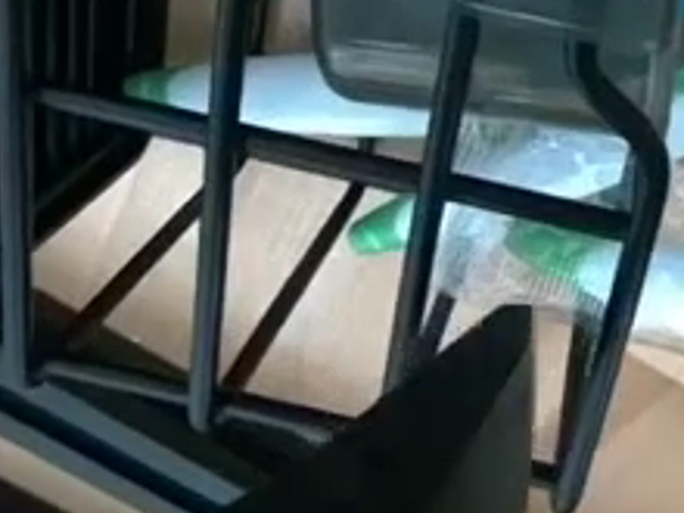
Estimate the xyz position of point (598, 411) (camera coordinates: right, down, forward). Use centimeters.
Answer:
(3.0, 1.8, 11.4)

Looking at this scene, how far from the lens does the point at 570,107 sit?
97 mm

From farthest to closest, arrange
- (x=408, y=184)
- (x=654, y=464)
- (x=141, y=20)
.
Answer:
(x=654, y=464), (x=141, y=20), (x=408, y=184)

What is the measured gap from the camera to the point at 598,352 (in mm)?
109

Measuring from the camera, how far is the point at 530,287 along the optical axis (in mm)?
146

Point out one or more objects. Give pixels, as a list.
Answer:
- upright wire [623,281]

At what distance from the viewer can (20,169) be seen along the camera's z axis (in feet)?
0.40

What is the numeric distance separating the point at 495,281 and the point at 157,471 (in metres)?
0.10

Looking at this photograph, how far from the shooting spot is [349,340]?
0.21m

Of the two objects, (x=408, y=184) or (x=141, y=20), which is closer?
(x=408, y=184)

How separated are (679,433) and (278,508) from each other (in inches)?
5.85

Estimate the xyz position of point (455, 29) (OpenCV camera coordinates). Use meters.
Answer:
(0.011, -0.022, 0.095)

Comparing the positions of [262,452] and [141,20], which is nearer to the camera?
[141,20]

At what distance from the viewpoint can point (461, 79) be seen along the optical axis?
98 mm

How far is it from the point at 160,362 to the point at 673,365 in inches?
4.20

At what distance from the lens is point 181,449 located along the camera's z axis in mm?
215

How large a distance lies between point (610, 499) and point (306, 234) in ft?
0.28

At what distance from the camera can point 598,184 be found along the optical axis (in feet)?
0.44
